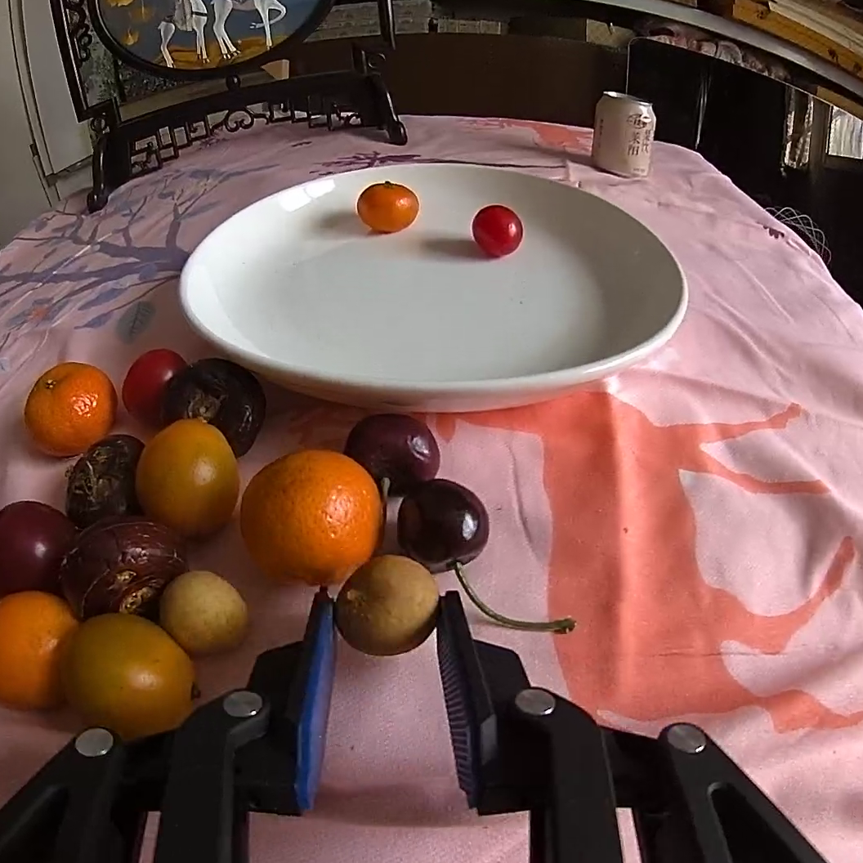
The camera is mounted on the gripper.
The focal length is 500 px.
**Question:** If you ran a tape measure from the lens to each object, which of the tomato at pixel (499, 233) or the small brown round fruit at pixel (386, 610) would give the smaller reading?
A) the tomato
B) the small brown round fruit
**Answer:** B)

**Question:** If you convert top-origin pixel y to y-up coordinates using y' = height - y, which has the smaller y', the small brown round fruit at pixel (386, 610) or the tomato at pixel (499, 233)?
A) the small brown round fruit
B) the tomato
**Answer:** A)

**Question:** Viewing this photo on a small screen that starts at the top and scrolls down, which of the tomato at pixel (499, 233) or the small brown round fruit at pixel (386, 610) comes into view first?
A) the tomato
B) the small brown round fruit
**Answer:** A)

